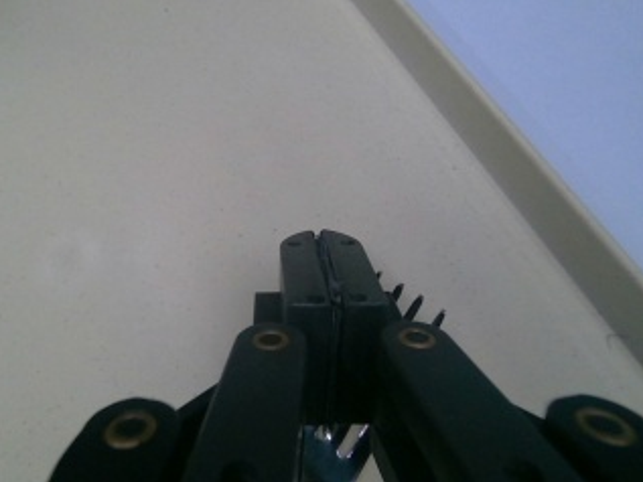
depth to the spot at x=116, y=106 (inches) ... 5.9
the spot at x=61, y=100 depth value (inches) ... 6.0
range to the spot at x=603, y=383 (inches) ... 4.7
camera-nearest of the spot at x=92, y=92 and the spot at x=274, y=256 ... spot at x=274, y=256
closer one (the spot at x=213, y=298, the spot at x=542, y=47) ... spot at x=213, y=298
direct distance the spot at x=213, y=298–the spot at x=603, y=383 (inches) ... 4.1
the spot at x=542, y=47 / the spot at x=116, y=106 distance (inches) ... 6.1
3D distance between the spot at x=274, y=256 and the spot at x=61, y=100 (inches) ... 4.0
